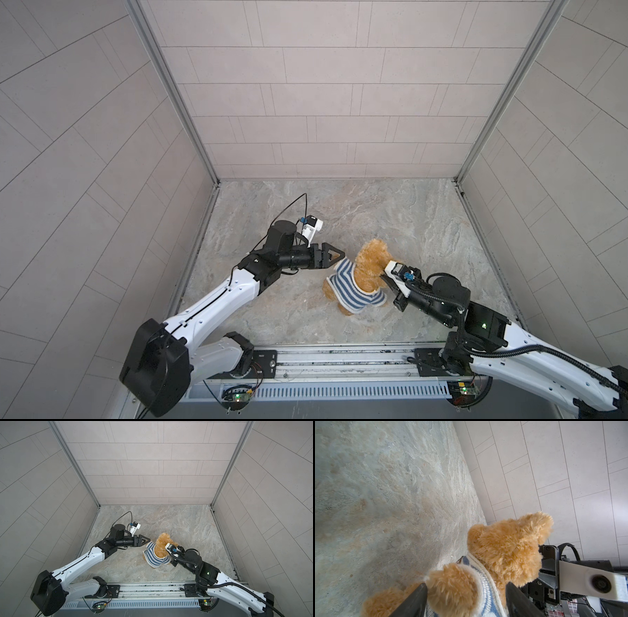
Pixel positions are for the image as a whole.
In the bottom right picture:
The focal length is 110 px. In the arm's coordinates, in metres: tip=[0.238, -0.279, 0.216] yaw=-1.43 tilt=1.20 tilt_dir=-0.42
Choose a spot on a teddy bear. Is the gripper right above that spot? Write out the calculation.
Teddy bear: at (506, 553)
Where the gripper would land: (461, 588)
Error right in the image ≈ 0.042 m
Error up in the image ≈ 0.030 m
Image right, in the arm's axes = (cos(yaw), sin(yaw)) = (cos(-1.43), sin(-1.43)) = (0.140, -0.990)
Image up, in the arm's axes = (-sin(yaw), cos(yaw)) = (0.990, 0.140)
Move = error right × image right + error up × image up = 0.042 × (0.140, -0.990) + 0.030 × (0.990, 0.140) = (0.036, -0.037) m
Goal = tip + move = (0.238, -0.279) + (0.036, -0.037) = (0.274, -0.316) m
Length of the move = √(0.036² + (-0.037)²) = 0.052 m
Lined up (within 0.02 m)? 0.052 ≥ 0.02, so no
